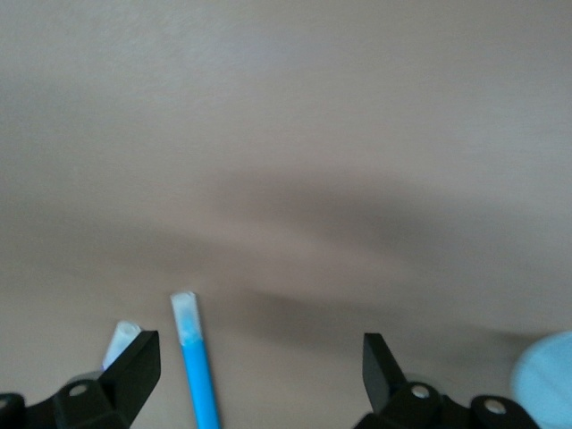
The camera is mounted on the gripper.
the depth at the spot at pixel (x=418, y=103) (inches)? 8.2 in.
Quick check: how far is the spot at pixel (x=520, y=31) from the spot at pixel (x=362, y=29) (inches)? 3.6 in.
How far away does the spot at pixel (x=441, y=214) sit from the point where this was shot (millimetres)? 225 mm.
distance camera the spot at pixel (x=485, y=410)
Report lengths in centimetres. 9.5 cm.
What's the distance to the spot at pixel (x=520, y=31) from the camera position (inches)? 7.8 in.
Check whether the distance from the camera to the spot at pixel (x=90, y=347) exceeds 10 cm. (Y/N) Y.
